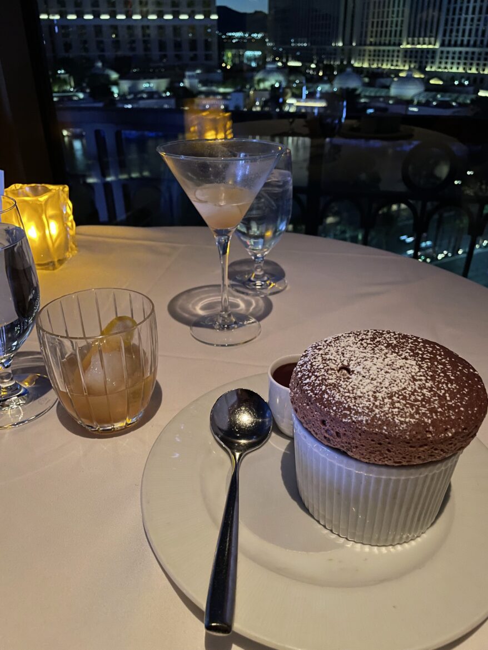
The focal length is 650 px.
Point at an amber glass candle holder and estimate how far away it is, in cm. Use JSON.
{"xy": [46, 222], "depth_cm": 76.1}
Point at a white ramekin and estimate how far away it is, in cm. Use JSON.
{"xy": [368, 491], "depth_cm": 39.8}
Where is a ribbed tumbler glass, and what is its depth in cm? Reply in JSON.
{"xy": [100, 355], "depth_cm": 47.3}
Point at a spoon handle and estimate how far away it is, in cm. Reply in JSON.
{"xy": [224, 564], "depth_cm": 37.8}
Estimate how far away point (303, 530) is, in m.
0.42
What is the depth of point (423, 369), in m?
0.41
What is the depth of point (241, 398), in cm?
50.1
